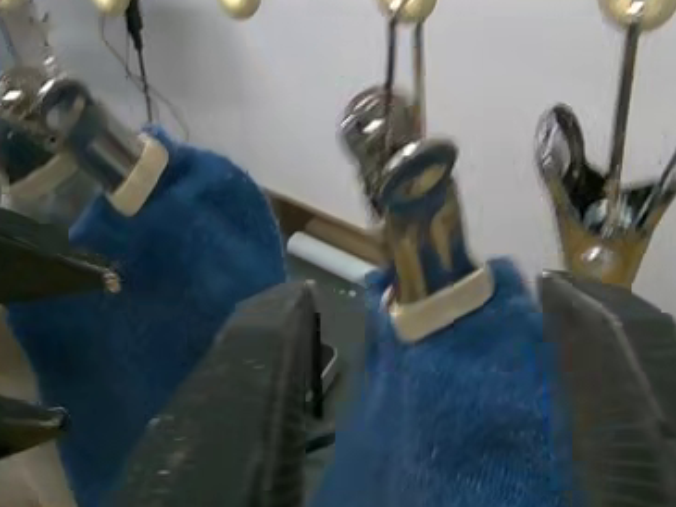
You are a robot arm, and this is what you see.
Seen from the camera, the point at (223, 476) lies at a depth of 0.06 m.
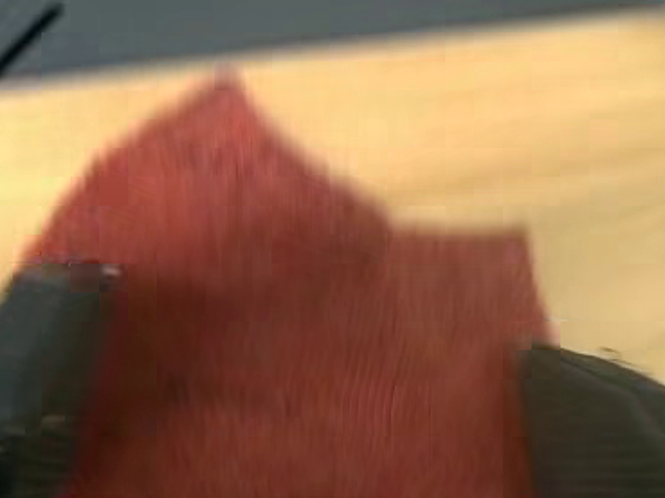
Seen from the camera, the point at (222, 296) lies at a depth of 0.11 m.
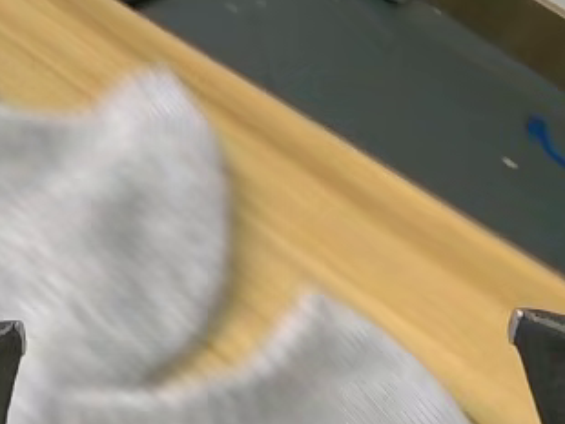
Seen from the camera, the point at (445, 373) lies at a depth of 0.19 m.
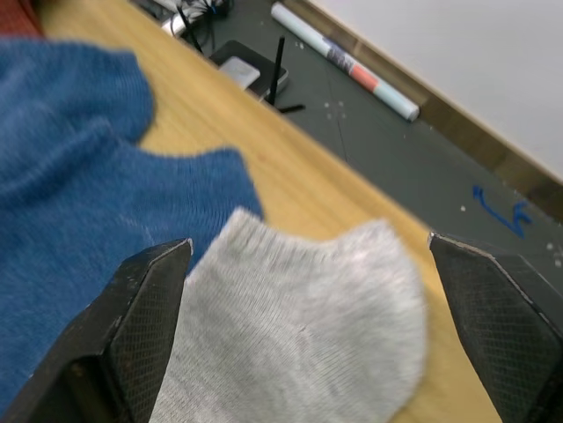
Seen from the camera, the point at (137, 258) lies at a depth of 0.08 m.
